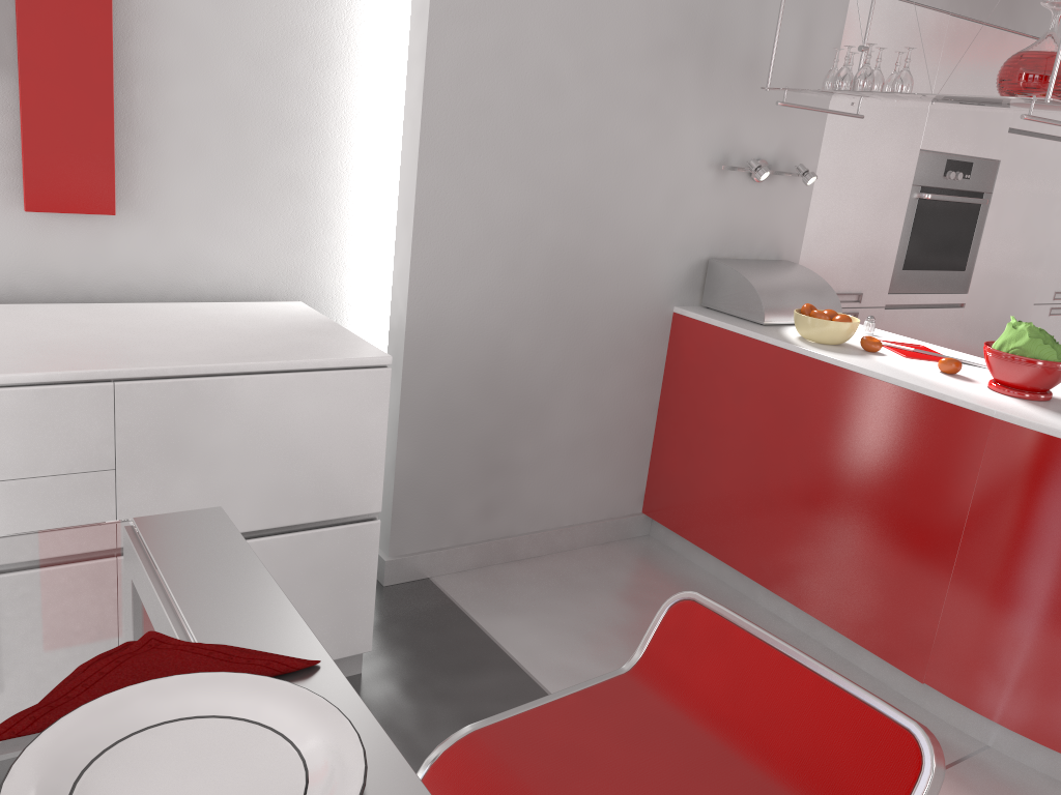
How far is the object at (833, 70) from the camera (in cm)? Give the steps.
Edges: (839, 47), (828, 91)
Real span ≈ 14.3 cm
Span in the image = √((839 − 828)² + (91 − 47)²) = 45 px
Focal length ≈ 920 px
Depth = focal length × real span / span in the image = 920 × 14.3 / 45 = 292.4 cm
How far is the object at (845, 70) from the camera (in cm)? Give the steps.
Edges: (847, 47), (841, 91)
Real span ≈ 13.7 cm
Span in the image = √((847 − 841)² + (91 − 47)²) = 44 px
Depth = focal length × real span / span in the image = 920 × 13.7 / 44 = 286.5 cm
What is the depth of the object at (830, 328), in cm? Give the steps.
Edges: (793, 319), (857, 327)
Real span ≈ 20.5 cm
Span in the image = √((857 − 793)² + (327 − 319)²) = 64 px
Depth = focal length × real span / span in the image = 920 × 20.5 / 64 = 294.7 cm
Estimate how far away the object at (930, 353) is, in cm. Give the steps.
Edges: (893, 351), (984, 364)
Real span ≈ 28.7 cm
Span in the image = √((984 − 893)² + (364 − 351)²) = 92 px
Depth = focal length × real span / span in the image = 920 × 28.7 / 92 = 287.0 cm
